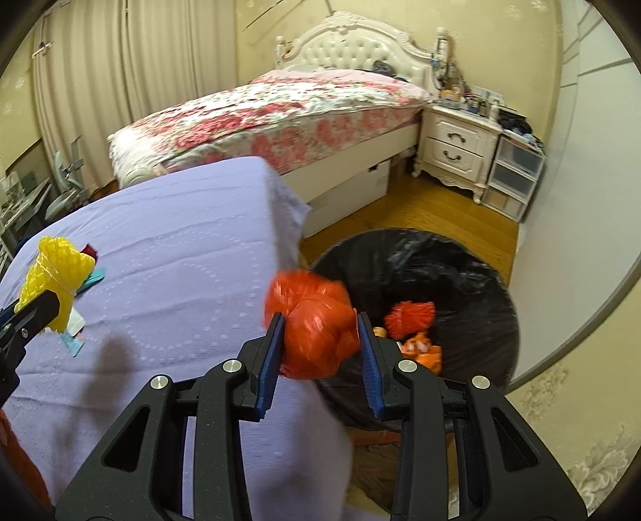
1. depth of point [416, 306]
It's 0.32 m away.
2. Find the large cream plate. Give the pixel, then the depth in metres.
I can't see the large cream plate here.
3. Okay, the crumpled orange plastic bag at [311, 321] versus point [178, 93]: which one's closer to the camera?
The crumpled orange plastic bag at [311, 321] is closer.
